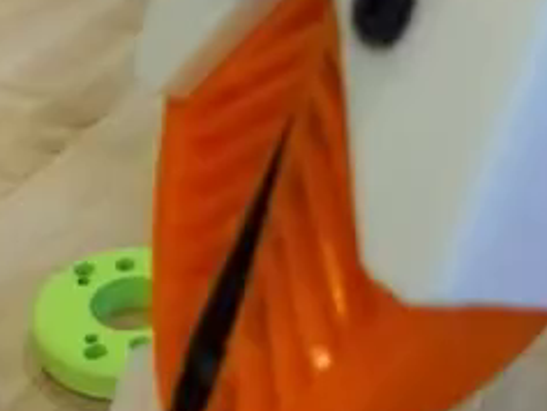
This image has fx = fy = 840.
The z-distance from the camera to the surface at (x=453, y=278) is 9.4 centimeters.
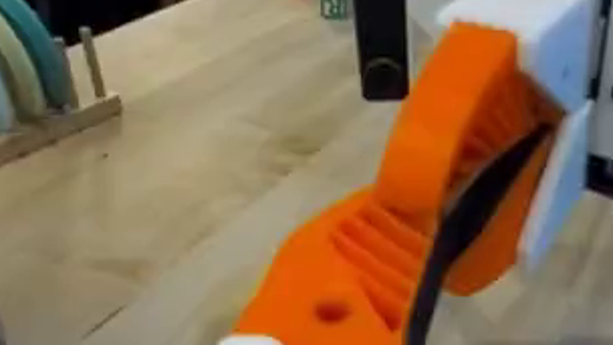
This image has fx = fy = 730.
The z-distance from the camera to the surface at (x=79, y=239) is 49.8 centimeters.
